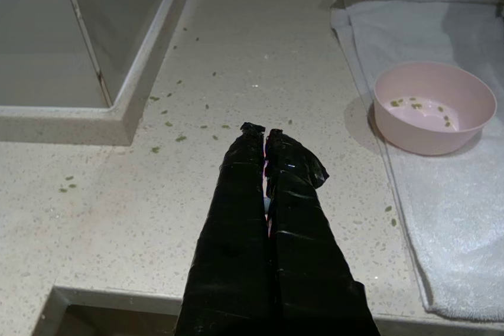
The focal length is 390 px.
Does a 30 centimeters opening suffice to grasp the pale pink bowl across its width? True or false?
True
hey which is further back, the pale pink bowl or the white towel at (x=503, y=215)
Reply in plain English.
For the pale pink bowl versus the white towel at (x=503, y=215), the deeper object is the pale pink bowl.
